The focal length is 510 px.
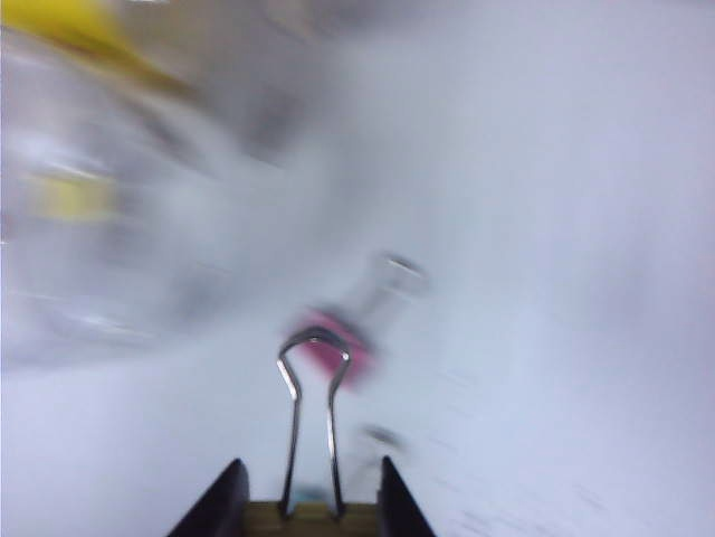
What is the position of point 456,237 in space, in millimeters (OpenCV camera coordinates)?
(32, -10, 174)

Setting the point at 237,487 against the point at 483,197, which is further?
the point at 483,197

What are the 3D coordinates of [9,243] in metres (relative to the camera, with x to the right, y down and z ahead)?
(-0.139, -0.009, 0.200)

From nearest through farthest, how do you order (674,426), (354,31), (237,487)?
(237,487), (674,426), (354,31)

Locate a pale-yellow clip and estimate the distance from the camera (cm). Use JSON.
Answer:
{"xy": [312, 511], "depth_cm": 9.9}

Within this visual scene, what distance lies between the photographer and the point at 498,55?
0.174 meters

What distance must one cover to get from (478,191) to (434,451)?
8.9 centimetres

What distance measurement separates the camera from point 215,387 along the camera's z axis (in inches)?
7.29

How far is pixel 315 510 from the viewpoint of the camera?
9.9cm

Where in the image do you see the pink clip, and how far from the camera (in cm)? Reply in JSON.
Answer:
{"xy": [335, 355], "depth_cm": 17.8}

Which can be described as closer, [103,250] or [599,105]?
[599,105]

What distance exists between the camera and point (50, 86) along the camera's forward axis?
0.201 meters

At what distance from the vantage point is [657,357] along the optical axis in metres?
0.162

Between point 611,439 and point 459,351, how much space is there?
0.054 metres

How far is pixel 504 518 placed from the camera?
166 mm

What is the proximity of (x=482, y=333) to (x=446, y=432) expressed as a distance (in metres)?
0.035

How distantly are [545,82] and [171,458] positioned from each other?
0.612 ft

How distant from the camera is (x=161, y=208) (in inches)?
7.54

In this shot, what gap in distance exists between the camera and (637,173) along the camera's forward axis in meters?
0.166
